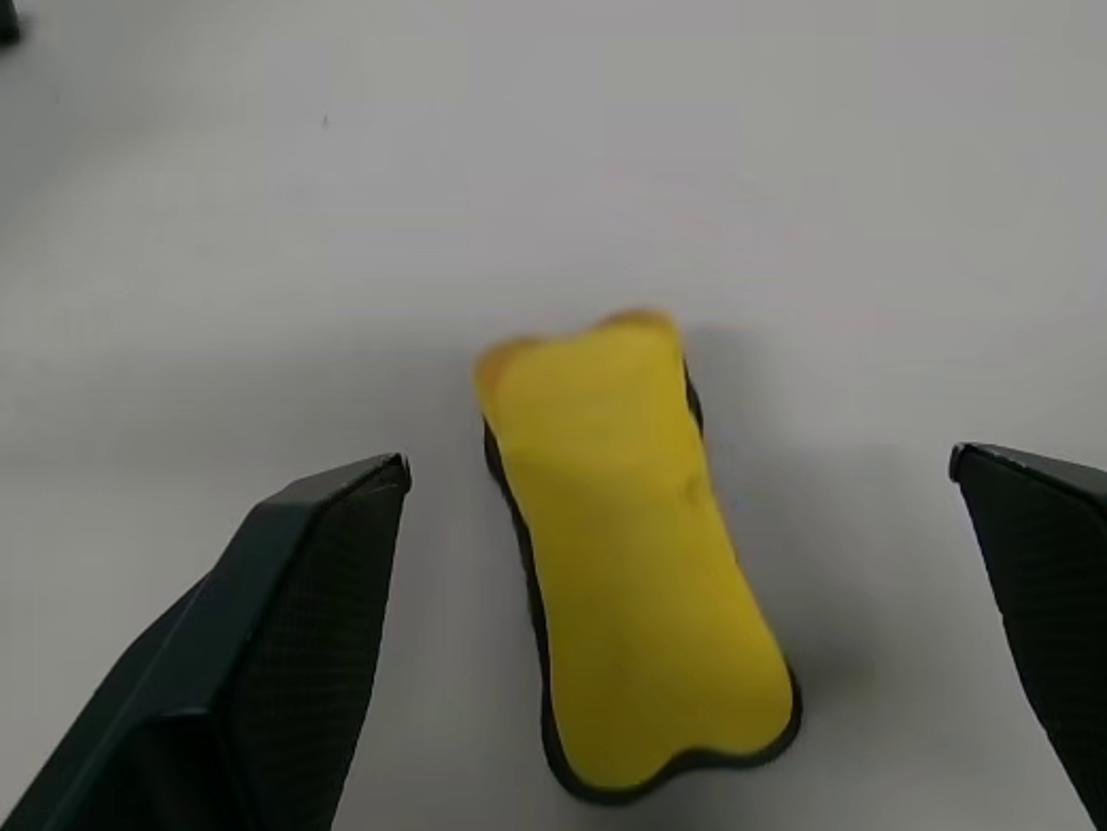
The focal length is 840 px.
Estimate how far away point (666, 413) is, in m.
0.123
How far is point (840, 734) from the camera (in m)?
0.116
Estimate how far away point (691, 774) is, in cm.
11.5
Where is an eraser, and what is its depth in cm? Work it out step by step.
Pixel: (627, 560)
Edge pixels: (559, 336), (687, 770)
Apparent size = √((687 − 559)² + (770 − 336)²) = 452 px
True size ≈ 6.4 cm
Distance from the camera = focal length × true size ÷ apparent size = 840 × 6.4 ÷ 452 = 11.9 cm
